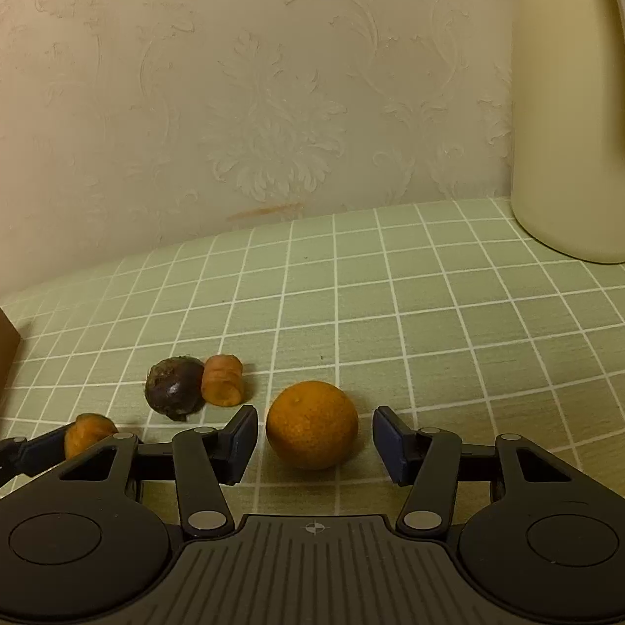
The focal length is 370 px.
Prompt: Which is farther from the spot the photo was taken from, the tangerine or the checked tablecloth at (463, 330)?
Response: checked tablecloth

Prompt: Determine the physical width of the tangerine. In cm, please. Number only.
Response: 3.9

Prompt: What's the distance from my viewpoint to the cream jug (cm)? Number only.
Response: 16.0

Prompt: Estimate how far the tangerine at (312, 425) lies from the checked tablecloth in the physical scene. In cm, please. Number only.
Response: 10.9

